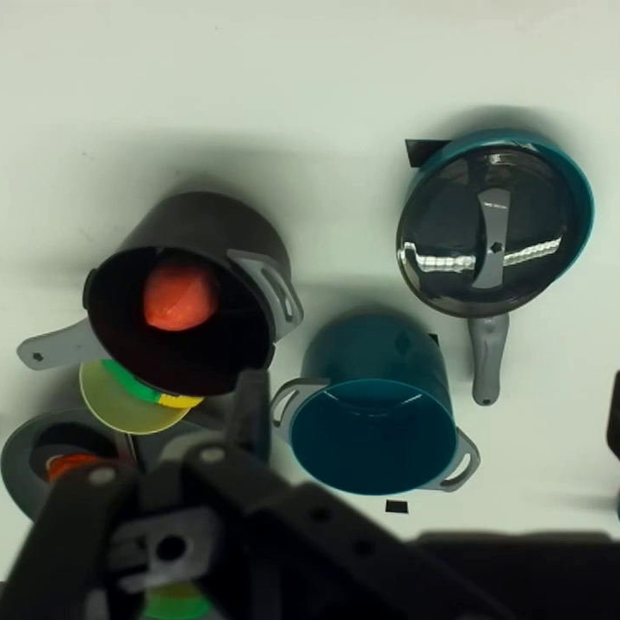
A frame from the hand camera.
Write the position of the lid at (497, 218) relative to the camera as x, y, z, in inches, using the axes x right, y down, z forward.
(4.3, -2.2, 14.8)
